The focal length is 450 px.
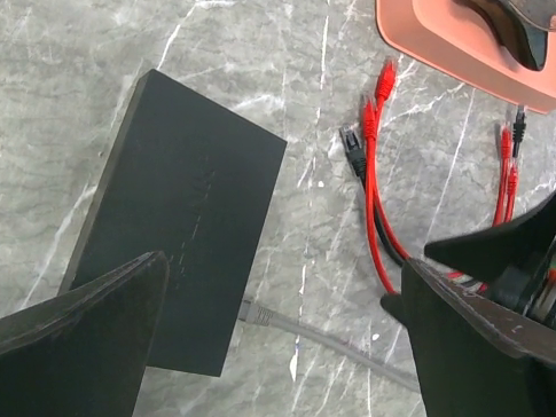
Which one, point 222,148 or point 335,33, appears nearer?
point 222,148

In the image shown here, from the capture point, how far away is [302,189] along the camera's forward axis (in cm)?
34.3

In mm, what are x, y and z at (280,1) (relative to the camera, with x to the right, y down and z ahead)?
(2, -156, 338)

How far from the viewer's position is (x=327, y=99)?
36.1 cm

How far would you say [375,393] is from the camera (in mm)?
381

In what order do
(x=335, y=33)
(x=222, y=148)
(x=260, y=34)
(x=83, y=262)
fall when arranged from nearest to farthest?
(x=83, y=262) → (x=222, y=148) → (x=260, y=34) → (x=335, y=33)

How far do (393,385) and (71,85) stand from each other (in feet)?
1.13

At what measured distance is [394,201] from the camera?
402mm

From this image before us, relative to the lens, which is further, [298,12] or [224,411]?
[298,12]

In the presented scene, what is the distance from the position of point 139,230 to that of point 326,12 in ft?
0.78

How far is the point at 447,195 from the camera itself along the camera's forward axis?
0.45 meters

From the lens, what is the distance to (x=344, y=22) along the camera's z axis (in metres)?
0.37

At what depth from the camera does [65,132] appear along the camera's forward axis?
252 mm

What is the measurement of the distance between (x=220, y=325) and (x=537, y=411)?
0.23 m

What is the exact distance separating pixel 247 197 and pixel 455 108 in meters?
0.29

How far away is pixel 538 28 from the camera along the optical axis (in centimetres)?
44.9

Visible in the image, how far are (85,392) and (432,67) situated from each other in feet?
1.42

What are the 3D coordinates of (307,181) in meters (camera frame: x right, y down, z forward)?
(0.023, -0.021, 0.347)

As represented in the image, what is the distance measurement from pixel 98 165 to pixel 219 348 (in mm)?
129

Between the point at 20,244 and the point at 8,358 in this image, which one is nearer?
the point at 8,358

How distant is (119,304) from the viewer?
116 millimetres

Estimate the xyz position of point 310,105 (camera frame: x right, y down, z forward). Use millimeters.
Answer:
(25, -80, 350)

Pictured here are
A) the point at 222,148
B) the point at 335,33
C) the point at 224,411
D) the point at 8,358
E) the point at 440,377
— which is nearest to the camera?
the point at 8,358
